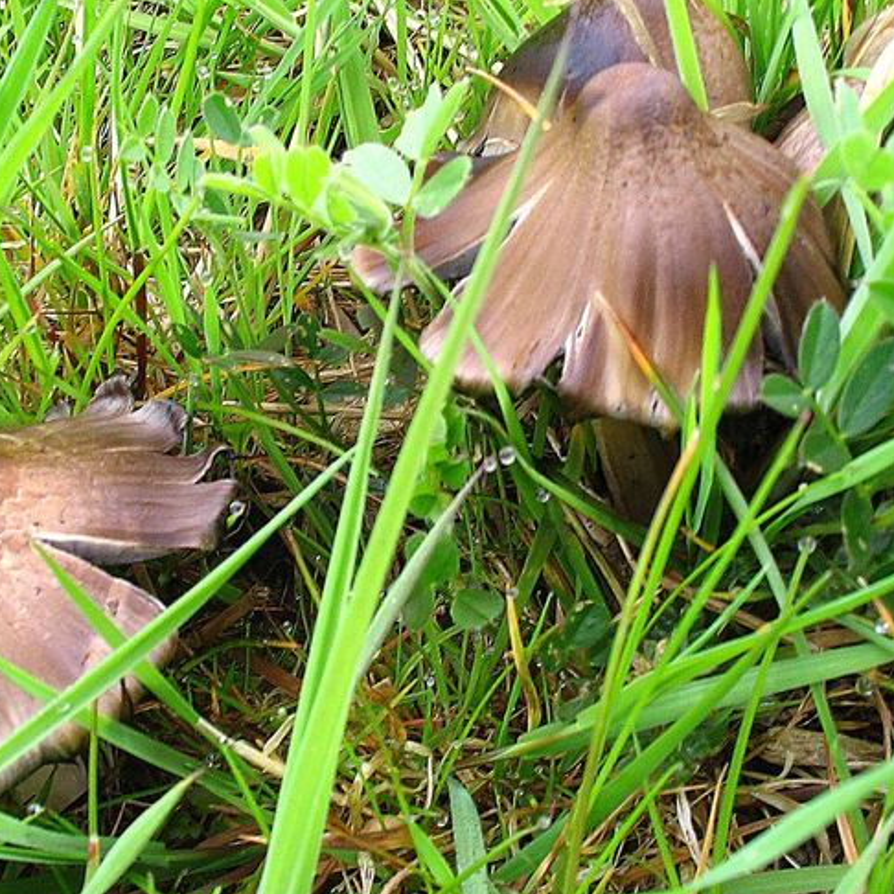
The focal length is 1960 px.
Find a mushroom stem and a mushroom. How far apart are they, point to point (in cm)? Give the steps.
Mushroom stem: pixel (635, 464), depth ≈ 31.6 cm
Mushroom: pixel (622, 229), depth ≈ 27.7 cm
Gap across the image ≈ 3.5 cm
Depth gap = 31.6 - 27.7 = 3.9 cm
Distance = sqrt(gap across the image^2 + depth gap^2) = sqrt(3.5^2 + 3.9^2) = 5.2 cm
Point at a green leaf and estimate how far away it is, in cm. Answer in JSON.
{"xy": [871, 390], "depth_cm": 26.6}
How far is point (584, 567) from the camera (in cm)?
30.8
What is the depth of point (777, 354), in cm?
27.9
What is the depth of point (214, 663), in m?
0.33
